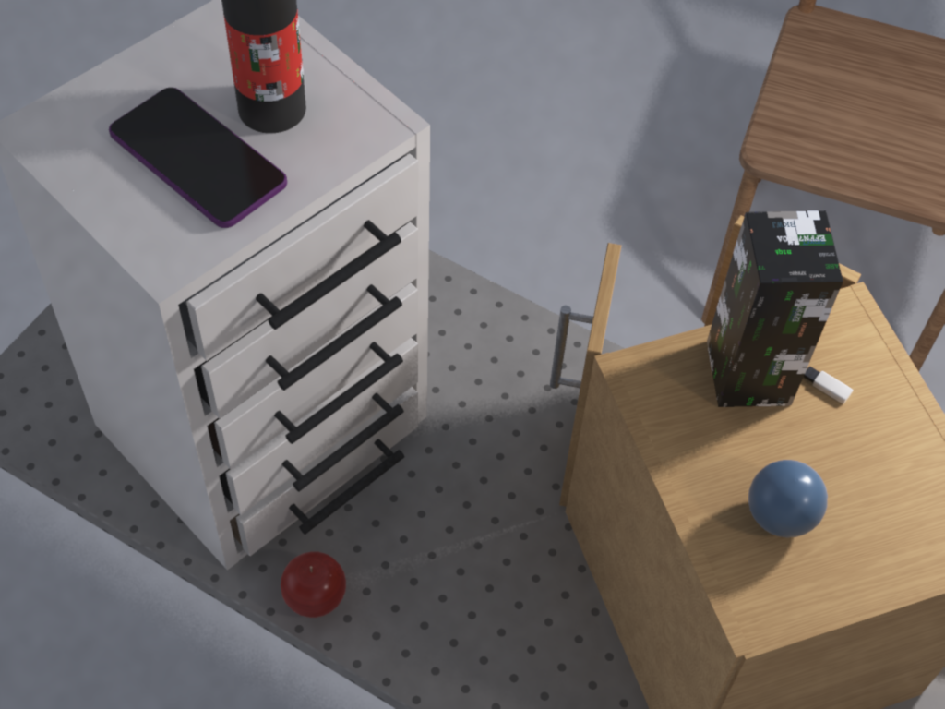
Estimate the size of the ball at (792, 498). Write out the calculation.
Real size ≈ 6.5 cm
Edges: (748, 498), (827, 498)
Apparent size = 827 − 748 = 79 px
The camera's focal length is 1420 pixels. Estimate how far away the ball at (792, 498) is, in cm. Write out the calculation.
Depth = focal length × real size / apparent size = 1420 × 6.5 / 79 = 116.8 cm
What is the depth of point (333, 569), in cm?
148.5
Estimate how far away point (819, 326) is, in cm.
120.4
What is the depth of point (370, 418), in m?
1.55
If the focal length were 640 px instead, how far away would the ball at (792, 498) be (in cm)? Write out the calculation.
Depth = focal length × real size / apparent size = 640 × 6.5 / 79 = 52.7 cm
